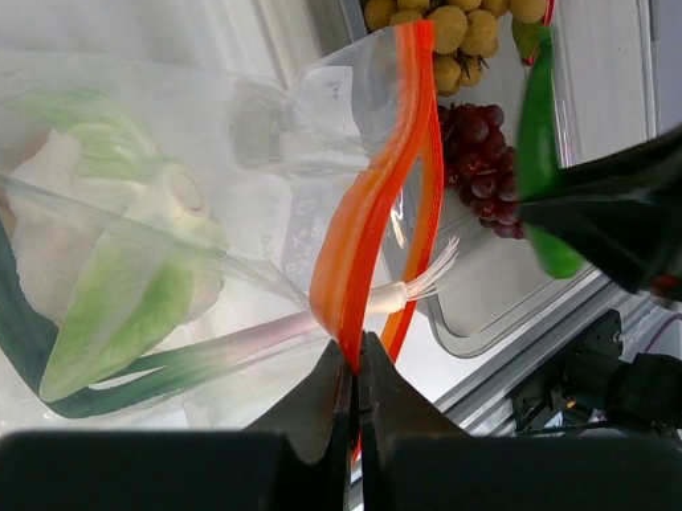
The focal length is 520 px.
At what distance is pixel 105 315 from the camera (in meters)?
0.30

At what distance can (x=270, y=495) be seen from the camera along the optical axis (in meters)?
0.03

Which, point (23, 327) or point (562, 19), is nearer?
point (23, 327)

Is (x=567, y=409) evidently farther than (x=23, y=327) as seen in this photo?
Yes

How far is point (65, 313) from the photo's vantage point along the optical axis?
0.966 ft

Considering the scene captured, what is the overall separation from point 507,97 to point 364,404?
44.8 centimetres

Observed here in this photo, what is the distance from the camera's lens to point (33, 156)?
29.7 cm

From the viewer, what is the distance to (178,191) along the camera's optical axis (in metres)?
0.34

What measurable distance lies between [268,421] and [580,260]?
27.3cm

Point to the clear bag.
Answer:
(125, 257)

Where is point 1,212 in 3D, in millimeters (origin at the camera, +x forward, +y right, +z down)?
(290, -185, -23)

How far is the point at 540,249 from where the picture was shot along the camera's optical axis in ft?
1.03

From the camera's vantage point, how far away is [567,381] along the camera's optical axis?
582 millimetres

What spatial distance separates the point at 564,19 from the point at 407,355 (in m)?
0.36

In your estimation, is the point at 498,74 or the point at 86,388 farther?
the point at 498,74

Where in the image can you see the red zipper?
[367,216]

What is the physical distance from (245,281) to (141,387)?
9.6cm

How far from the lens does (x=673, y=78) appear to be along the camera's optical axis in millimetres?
653

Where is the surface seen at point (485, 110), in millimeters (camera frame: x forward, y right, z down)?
(399, 112, -113)
